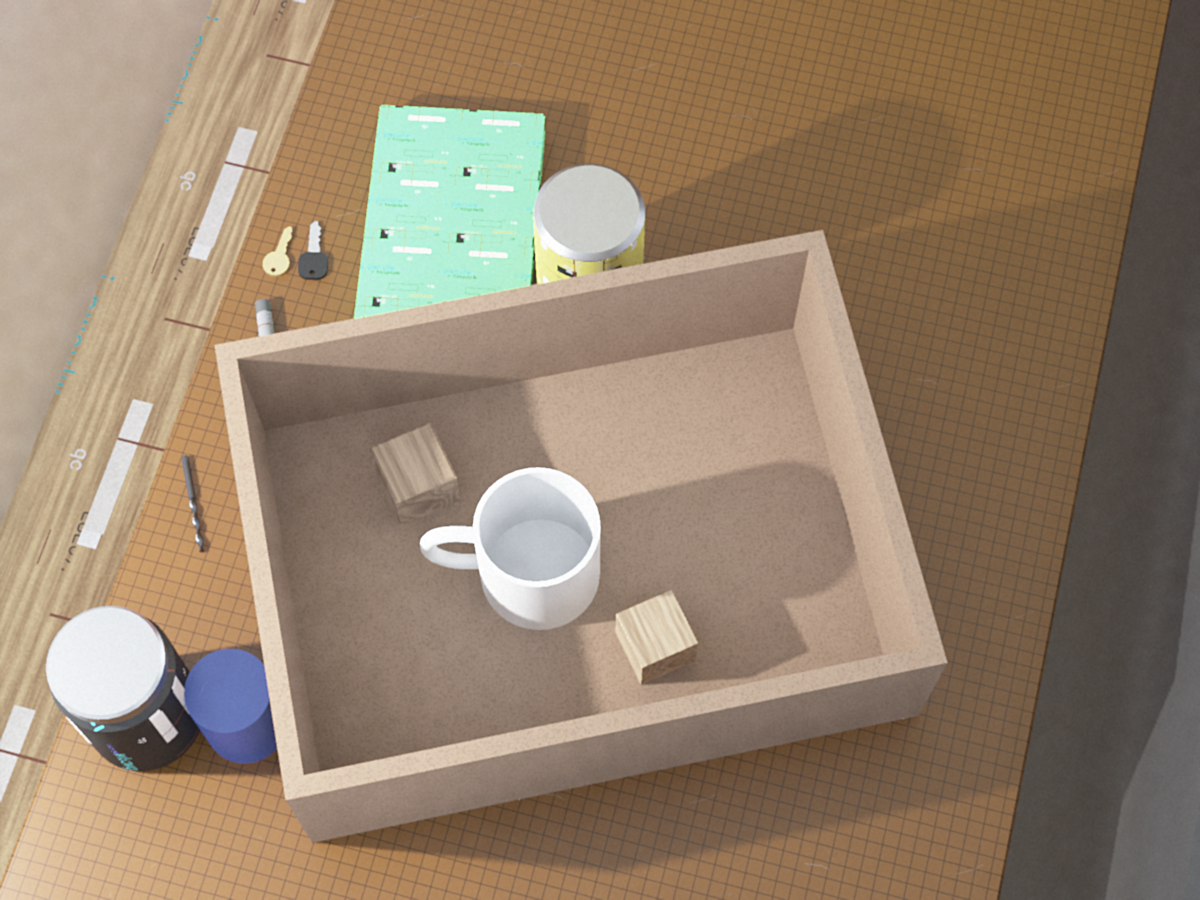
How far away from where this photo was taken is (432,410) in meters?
1.425

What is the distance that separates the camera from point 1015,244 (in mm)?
1478

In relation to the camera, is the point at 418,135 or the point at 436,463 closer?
the point at 436,463

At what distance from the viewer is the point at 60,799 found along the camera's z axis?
4.342 feet

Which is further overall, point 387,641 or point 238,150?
point 238,150

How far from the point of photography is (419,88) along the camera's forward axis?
1.528 m

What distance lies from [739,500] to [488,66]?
0.390 metres

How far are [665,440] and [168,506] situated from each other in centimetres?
34.2

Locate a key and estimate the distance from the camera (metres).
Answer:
(279, 257), 1.469 metres

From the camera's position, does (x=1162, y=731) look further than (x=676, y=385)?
No

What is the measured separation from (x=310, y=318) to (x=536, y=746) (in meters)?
0.397

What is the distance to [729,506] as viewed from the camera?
1.397m

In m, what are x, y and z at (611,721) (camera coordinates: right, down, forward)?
(0.007, 0.161, 1.220)

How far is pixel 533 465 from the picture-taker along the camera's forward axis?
1.409 meters

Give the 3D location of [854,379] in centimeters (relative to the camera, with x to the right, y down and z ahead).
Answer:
(16.1, -4.5, 130.5)

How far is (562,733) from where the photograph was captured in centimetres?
121.7

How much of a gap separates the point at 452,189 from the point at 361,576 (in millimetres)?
291

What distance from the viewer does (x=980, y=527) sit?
1395mm
